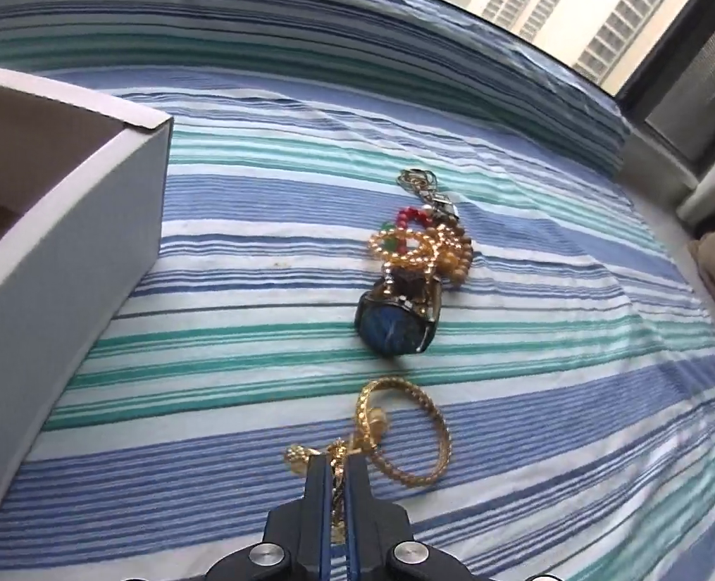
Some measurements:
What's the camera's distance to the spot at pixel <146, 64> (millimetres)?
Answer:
400
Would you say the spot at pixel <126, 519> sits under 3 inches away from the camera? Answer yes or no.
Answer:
No.
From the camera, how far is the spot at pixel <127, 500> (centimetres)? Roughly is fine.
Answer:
16
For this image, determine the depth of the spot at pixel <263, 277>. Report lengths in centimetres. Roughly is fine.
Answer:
28
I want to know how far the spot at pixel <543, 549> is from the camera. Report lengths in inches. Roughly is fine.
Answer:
9
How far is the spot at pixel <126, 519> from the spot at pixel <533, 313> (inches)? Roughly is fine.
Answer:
14
